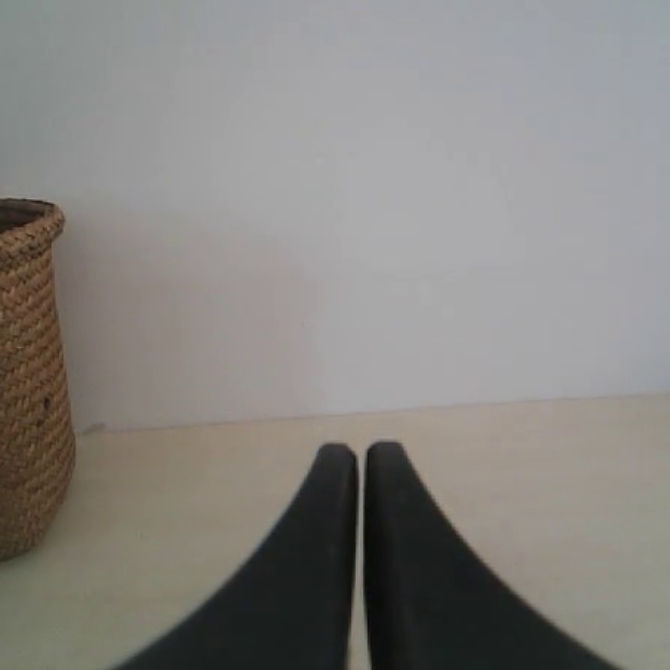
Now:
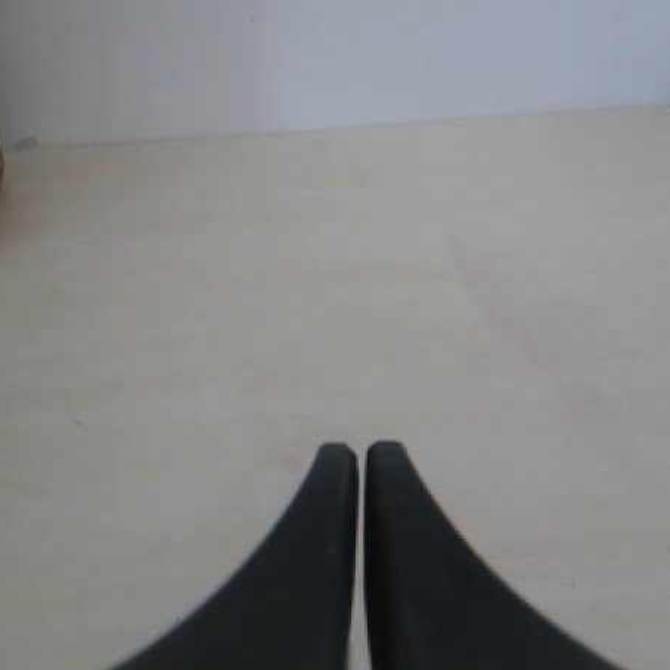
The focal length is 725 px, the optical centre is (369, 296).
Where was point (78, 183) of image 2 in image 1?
[140, 471]
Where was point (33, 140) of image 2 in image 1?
[102, 426]
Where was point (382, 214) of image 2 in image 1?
hidden
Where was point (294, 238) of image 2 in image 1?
hidden
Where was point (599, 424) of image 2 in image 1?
out of view
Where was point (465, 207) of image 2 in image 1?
[492, 500]
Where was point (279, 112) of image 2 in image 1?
[321, 399]
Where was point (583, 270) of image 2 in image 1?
[607, 575]
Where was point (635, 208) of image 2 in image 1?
[651, 505]
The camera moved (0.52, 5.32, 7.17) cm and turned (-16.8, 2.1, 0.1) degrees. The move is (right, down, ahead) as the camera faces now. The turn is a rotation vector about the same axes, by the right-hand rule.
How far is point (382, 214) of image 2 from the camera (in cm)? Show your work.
In image 1: hidden, so can't triangulate
Estimated depth ≈ 53.3 cm
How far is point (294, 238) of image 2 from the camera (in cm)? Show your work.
In image 1: hidden, so can't triangulate
Estimated depth ≈ 51.0 cm
